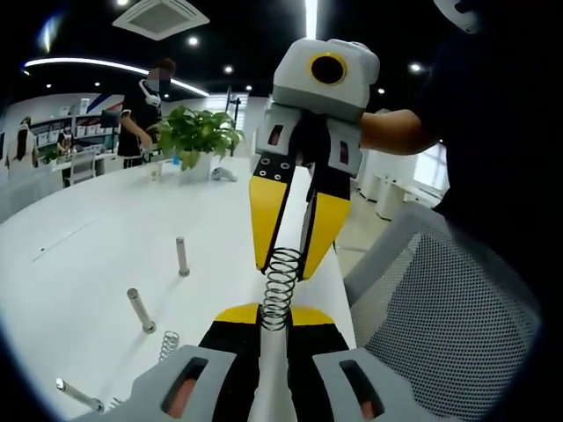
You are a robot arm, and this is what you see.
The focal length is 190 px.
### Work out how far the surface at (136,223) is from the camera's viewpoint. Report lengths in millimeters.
332 millimeters

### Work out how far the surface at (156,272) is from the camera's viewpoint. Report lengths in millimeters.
222 millimeters

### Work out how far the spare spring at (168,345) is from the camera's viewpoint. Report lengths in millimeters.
127 millimeters

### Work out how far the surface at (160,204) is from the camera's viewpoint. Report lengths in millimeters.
452 millimeters

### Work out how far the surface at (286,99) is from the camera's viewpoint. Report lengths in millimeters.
127 millimeters

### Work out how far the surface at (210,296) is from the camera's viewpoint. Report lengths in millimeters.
208 millimeters

